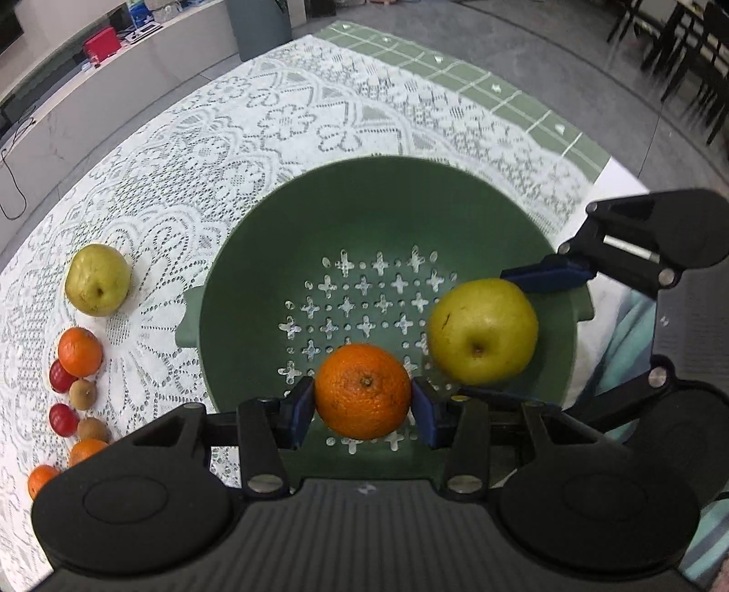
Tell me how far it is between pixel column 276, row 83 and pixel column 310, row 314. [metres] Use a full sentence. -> Taking depth into account, pixel column 276, row 83 and pixel column 310, row 314 are 0.337 meters apart.
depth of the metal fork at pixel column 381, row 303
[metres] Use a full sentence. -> This image doesn't seem to have a metal fork in it.
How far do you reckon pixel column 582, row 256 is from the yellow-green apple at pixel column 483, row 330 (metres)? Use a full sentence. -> The actual distance between pixel column 582, row 256 and the yellow-green apple at pixel column 483, row 330 is close to 0.061 meters.
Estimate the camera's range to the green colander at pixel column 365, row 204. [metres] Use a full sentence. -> Seen from the camera, the green colander at pixel column 365, row 204 lies at a depth of 0.222 meters.
